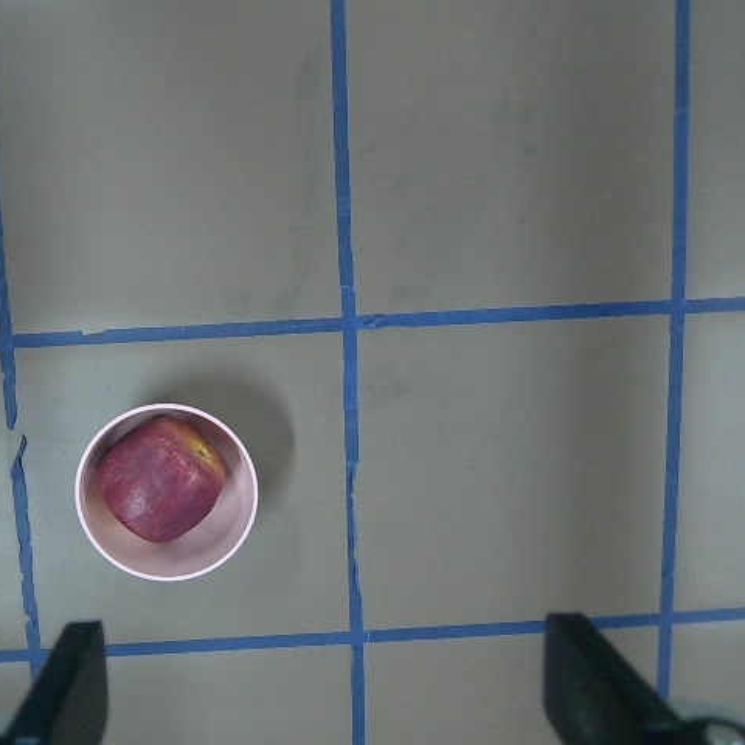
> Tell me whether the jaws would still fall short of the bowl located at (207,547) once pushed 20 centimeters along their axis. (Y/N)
Y
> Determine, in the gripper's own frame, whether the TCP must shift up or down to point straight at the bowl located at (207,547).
For pointing at the bowl located at (207,547), the required vertical shift in the gripper frame is down.
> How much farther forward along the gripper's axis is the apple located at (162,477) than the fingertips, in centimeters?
32.0 centimeters forward.
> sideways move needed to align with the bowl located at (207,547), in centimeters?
About 5.6 centimeters to the left, I think.
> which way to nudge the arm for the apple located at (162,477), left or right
Looks like left.
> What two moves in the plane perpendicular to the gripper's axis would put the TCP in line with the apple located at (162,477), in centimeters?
Move 8.3 centimeters to the left and 4.8 centimeters down.
